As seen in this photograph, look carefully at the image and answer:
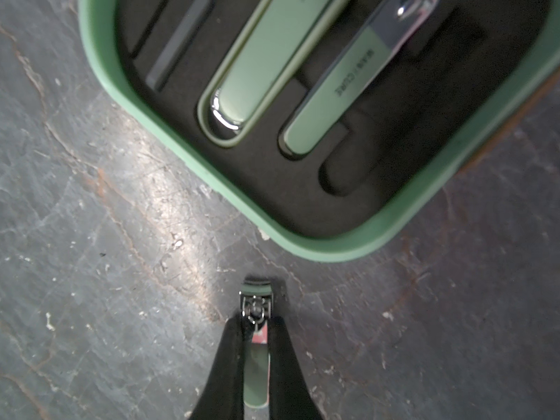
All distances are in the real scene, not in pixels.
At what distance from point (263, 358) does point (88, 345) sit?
8.0cm

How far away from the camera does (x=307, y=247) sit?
81 mm

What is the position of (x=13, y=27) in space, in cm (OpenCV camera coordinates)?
(-9.4, -6.0, 7.2)

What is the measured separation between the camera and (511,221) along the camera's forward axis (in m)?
0.094

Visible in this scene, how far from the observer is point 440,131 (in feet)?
0.271

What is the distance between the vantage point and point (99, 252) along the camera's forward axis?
0.090 meters

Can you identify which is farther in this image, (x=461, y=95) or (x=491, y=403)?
(x=491, y=403)

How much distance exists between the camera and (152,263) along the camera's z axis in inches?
3.61

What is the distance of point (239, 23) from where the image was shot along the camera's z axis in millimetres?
70

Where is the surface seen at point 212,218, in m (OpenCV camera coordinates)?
(-0.027, 0.003, 0.089)

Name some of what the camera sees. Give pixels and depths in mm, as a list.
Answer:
- small nail clipper [257, 370]: 92 mm
- open mint-green case [345, 253]: 82 mm
- slimmer clipper [334, 98]: 78 mm
- tabletop [36, 254]: 89 mm
- large green clipper [254, 72]: 74 mm
- dark file [177, 48]: 70 mm

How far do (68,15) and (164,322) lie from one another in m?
0.112

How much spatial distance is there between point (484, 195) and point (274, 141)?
77 millimetres

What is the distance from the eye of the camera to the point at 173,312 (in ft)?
0.317

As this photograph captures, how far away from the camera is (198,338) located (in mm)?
99

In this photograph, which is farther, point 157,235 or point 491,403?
point 491,403
